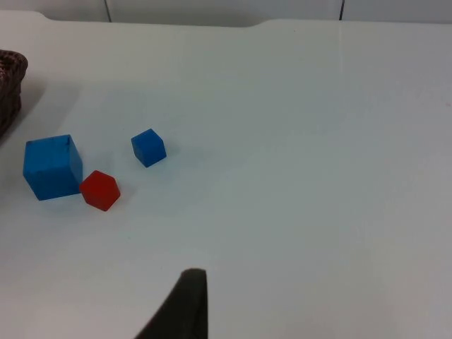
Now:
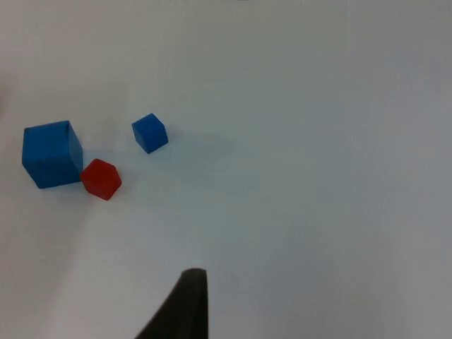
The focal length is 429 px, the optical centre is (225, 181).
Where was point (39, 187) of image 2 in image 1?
[38, 199]
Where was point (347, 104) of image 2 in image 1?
[340, 120]
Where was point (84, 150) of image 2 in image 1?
[84, 162]
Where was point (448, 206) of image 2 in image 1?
[440, 217]
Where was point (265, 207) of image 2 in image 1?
[261, 217]
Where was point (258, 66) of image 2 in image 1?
[254, 84]
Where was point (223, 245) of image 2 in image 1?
[219, 254]
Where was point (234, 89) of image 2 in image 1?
[230, 106]
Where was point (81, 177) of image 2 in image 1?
[80, 188]
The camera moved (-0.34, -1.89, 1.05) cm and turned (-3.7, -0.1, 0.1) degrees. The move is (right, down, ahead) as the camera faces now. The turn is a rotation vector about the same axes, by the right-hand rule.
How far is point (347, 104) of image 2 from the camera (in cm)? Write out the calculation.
In image 1: (340, 120)
Lens distortion: small
Corrected for the turn = (340, 120) rotated by (3.7, 0.1, -0.1) degrees = (342, 91)
Shift in y = 91 - 104 = -13 px
Pixels from centre = 91 - 181 = -90 px
Depth = (focal length * move down - pixels from centre * move ahead) / shift = (429 * (-1.89) - (-90) * 1.05) / (-13) = (-810.81 - (-94.5)) / (-13) = -716.31 / (-13) = 55.1 cm
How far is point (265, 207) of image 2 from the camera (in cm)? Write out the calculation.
In image 1: (261, 217)
Lens distortion: small
Corrected for the turn = (261, 217) rotated by (3.7, 0.1, -0.1) degrees = (262, 189)
Shift in y = 189 - 207 = -18 px
Pixels from centre = 189 - 181 = 8 px
Depth = (focal length * move down - pixels from centre * move ahead) / shift = (429 * (-1.89) - 8 * 1.05) / (-18) = (-810.81 - 8.4) / (-18) = -819.21 / (-18) = 45.5 cm
